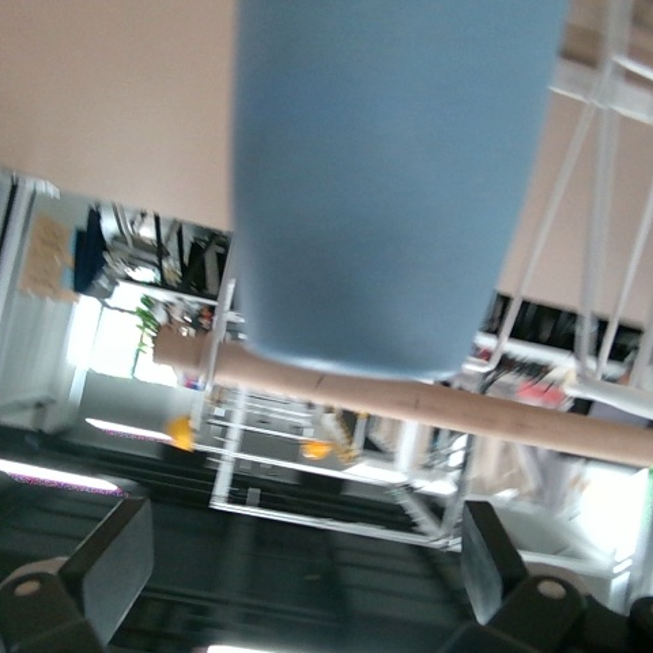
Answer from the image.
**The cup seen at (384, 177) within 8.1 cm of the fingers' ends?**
no

